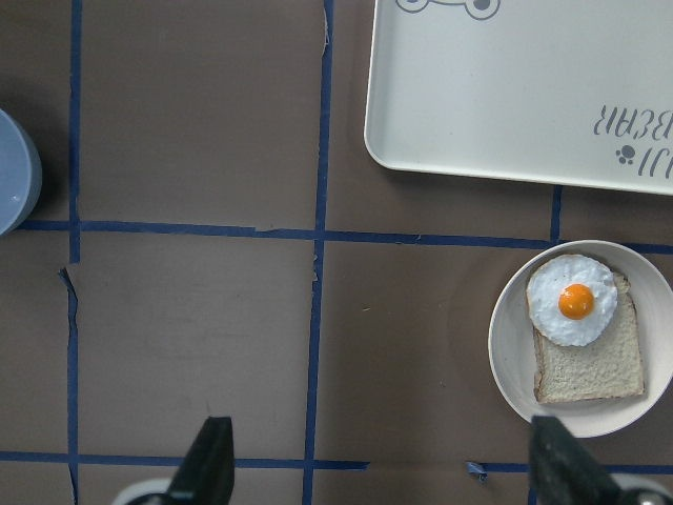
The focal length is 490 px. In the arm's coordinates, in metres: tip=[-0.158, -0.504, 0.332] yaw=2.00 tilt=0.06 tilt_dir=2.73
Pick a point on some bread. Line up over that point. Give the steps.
Bread: pixel (604, 368)
Where the gripper would land: (338, 287)
Gap right in the image ≈ 0.269 m
Gap up in the image ≈ -0.085 m
Image right, in the arm's axes = (cos(yaw), sin(yaw)) = (cos(2.00), sin(2.00)) = (-0.416, 0.909)
Image up, in the arm's axes = (-sin(yaw), cos(yaw)) = (-0.909, -0.416)
Move = gap right × image right + gap up × image up = 0.269 × (-0.416, 0.909) + (-0.085) × (-0.909, -0.416) = (-0.035, 0.280) m
New position = tip + move = (-0.158, -0.504) + (-0.035, 0.280) = (-0.193, -0.224) m
Distance to move = √((-0.035)² + 0.280²) = 0.282 m
Lined up to begin with (within 0.02 m)? 0.282 ≥ 0.02, so no
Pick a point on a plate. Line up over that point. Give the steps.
Plate: pixel (587, 418)
Where the gripper would land: (338, 287)
Gap right in the image ≈ 0.256 m
Gap up in the image ≈ -0.138 m
Image right, in the arm's axes = (cos(yaw), sin(yaw)) = (cos(2.00), sin(2.00)) = (-0.416, 0.909)
Image up, in the arm's axes = (-sin(yaw), cos(yaw)) = (-0.909, -0.416)
Move = gap right × image right + gap up × image up = 0.256 × (-0.416, 0.909) + (-0.138) × (-0.909, -0.416) = (0.019, 0.290) m
New position = tip + move = (-0.158, -0.504) + (0.019, 0.290) = (-0.139, -0.214) m
Distance to move = √(0.019² + 0.290²) = 0.291 m
Lined up to begin with (within 0.02 m)? 0.291 ≥ 0.02, so no
